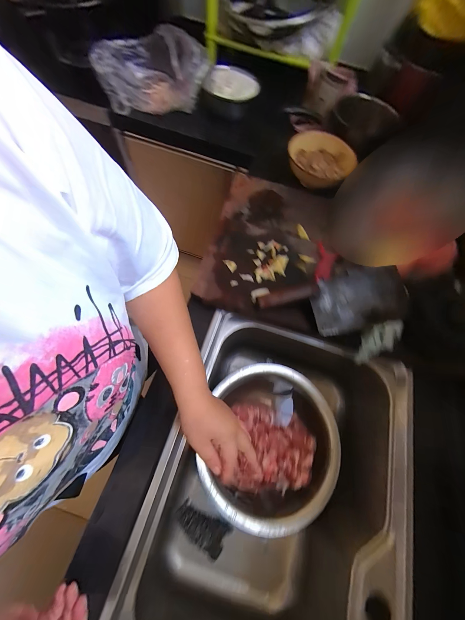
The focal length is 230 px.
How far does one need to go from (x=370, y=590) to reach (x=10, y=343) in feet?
1.899

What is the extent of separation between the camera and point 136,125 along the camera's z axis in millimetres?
754

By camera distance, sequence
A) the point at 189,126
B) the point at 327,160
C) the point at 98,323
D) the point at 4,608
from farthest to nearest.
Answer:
the point at 189,126
the point at 327,160
the point at 4,608
the point at 98,323

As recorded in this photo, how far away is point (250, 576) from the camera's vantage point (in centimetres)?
47.3

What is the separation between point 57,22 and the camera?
2.462 ft

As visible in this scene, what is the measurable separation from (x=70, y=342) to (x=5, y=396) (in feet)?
0.172

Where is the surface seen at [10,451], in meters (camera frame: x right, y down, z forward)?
(-0.172, 0.110, 0.180)

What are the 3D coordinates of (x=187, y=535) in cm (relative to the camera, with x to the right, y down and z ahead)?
(-9.4, 46.5, 48.1)

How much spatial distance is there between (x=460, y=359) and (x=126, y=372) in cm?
60.6

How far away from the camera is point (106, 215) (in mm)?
205

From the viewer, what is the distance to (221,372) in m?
0.630

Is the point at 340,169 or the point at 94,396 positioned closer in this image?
the point at 94,396

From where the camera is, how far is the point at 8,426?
0.175 meters

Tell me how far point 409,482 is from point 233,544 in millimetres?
383

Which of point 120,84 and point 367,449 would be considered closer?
point 367,449

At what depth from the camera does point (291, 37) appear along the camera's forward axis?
610 millimetres

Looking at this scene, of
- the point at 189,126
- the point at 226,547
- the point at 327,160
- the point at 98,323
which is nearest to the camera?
the point at 98,323

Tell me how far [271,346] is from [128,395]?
0.400 m

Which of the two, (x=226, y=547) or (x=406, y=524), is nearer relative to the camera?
(x=406, y=524)

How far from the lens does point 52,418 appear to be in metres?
0.196

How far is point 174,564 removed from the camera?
0.443 meters

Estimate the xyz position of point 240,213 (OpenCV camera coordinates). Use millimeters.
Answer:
(20, -237, 575)

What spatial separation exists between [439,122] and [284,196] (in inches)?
13.76
